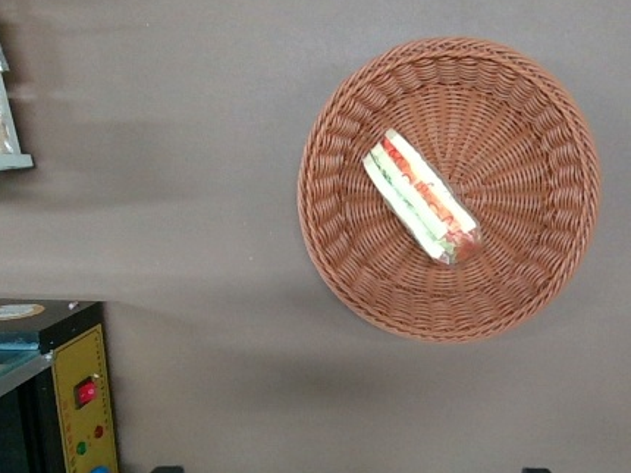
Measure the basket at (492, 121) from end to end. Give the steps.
True size ≈ 29.0 cm
Opposite edges: (449, 38), (449, 341)
Size in the image = 341 − 38 = 303 px
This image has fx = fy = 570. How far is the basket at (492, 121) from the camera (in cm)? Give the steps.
Distance from the camera = focal length × true size ÷ size in the image = 570 × 29.0 ÷ 303 = 54.6 cm
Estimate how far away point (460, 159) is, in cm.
57.4
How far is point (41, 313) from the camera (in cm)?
57.8
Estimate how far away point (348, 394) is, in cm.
66.4
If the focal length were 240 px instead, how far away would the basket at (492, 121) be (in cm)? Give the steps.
Distance from the camera = focal length × true size ÷ size in the image = 240 × 29.0 ÷ 303 = 23.0 cm
